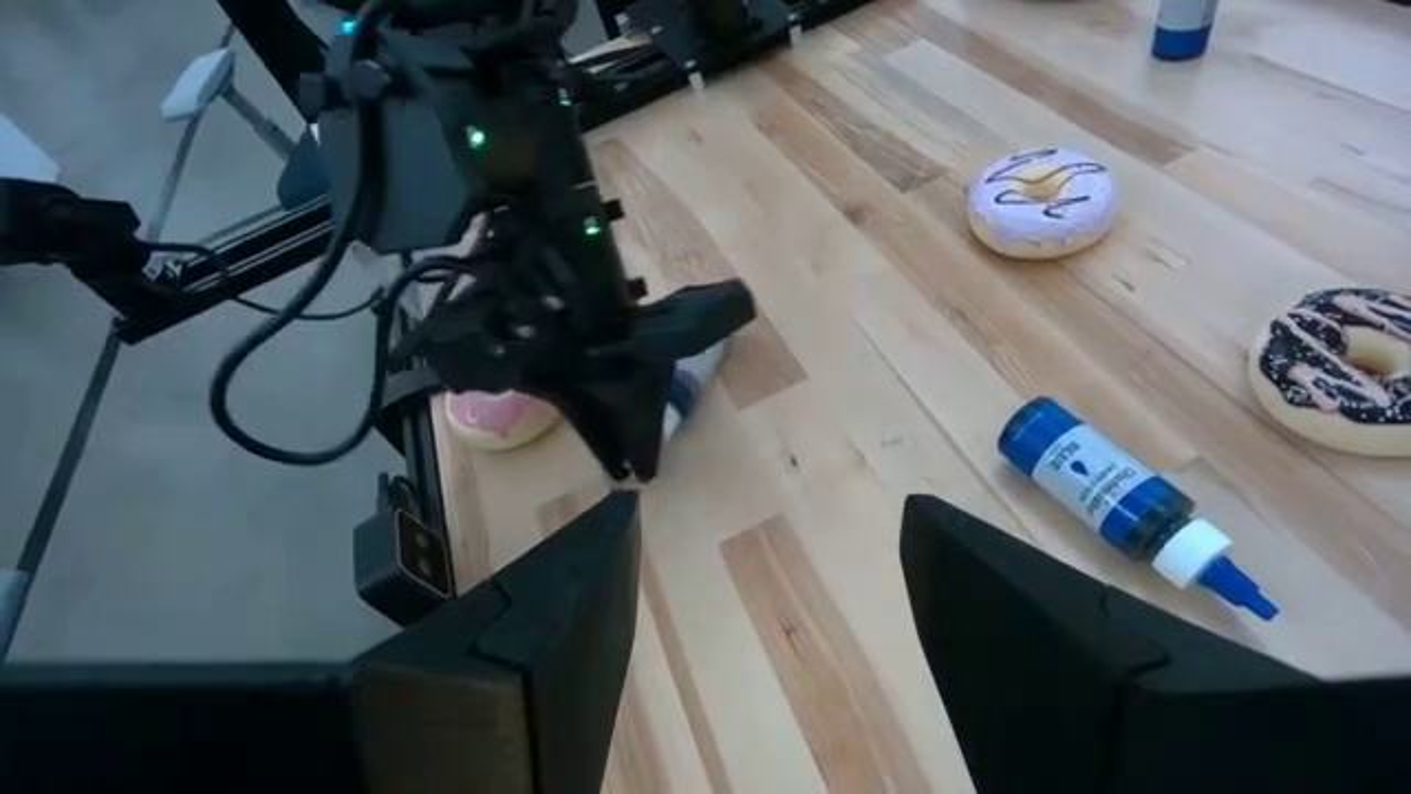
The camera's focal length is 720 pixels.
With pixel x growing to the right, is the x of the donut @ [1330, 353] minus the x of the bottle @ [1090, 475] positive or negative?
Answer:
positive
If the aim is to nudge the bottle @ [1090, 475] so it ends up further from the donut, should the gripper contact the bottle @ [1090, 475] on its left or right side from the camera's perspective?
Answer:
right
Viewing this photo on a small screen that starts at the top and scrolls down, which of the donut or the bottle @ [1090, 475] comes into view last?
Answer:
the bottle
